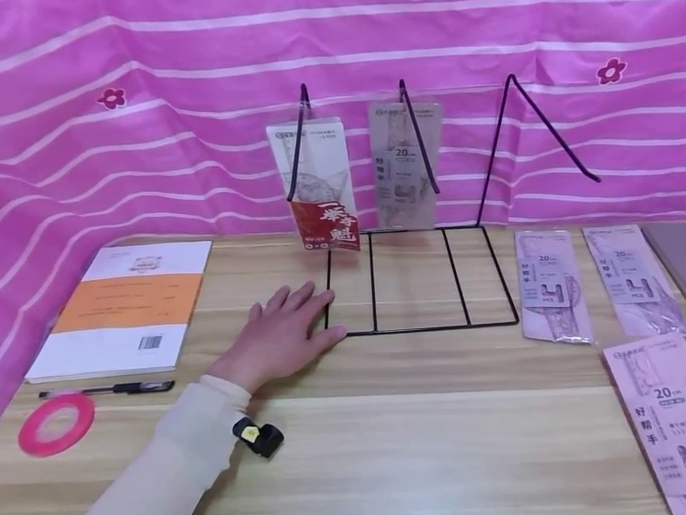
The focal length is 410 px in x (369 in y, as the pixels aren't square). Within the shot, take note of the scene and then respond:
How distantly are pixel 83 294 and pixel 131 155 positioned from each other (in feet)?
0.736

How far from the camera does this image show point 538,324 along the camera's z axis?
1.689ft

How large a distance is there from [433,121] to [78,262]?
54.9 cm

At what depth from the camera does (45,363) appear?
0.535m

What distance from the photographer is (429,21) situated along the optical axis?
0.422m

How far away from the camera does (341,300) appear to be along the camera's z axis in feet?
1.922

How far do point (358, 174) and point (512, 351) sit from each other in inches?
12.94

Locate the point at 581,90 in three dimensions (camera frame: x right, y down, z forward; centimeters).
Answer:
(27.8, -21.6, 44.7)

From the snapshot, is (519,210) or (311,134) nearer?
(311,134)

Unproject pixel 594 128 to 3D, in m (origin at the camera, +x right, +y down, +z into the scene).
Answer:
(0.343, -0.196, 0.526)

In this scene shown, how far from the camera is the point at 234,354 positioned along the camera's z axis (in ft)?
1.474

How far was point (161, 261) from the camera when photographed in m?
0.652

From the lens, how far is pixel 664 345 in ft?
1.400

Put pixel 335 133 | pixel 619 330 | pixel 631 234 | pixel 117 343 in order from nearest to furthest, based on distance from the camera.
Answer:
pixel 335 133
pixel 619 330
pixel 117 343
pixel 631 234

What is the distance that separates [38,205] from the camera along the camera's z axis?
55.9 centimetres

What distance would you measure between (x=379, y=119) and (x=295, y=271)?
0.925ft

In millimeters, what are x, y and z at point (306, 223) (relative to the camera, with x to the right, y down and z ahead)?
(-48, -50, 551)

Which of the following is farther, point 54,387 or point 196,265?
point 196,265

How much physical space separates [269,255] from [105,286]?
224mm

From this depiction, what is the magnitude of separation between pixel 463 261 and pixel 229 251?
367 millimetres

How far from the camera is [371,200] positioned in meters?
0.599

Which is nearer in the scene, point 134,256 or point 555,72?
point 555,72

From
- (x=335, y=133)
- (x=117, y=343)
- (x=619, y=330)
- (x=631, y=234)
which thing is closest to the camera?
(x=335, y=133)
